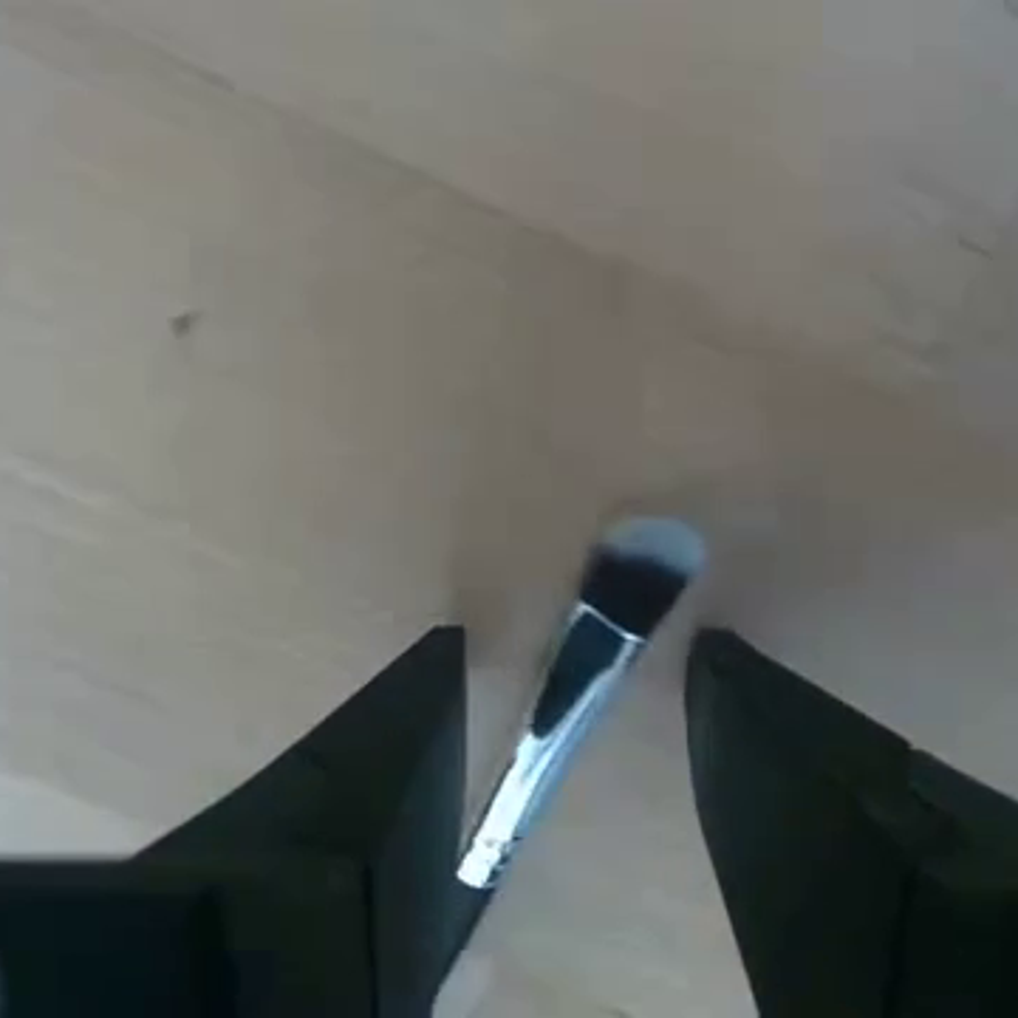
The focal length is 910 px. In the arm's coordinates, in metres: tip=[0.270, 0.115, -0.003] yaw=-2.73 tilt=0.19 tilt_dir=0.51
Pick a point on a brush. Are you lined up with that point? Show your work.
Brush: pixel (598, 634)
Going straight down, the gripper lands at: (595, 670)
Gap right in the picture: about 0.001 m
Gap up in the picture: about 0.006 m
Picture right, in the arm's axes = (cos(yaw), sin(yaw)) = (cos(-2.73), sin(-2.73)) = (-0.916, -0.400)
Picture up, in the arm's axes = (-sin(yaw), cos(yaw)) = (0.400, -0.916)
Move = gap right * picture right + gap up * picture up = 0.001 * (-0.916, -0.400) + 0.006 * (0.400, -0.916) = (0.001, -0.006) m
Target = tip + move = (0.270, 0.115) + (0.001, -0.006) = (0.271, 0.109) m
Distance to move = sqrt(0.001^2 + (-0.006)^2) = 0.006 m
Lined up (within 0.02 m)? 0.006 < 0.02, so yes
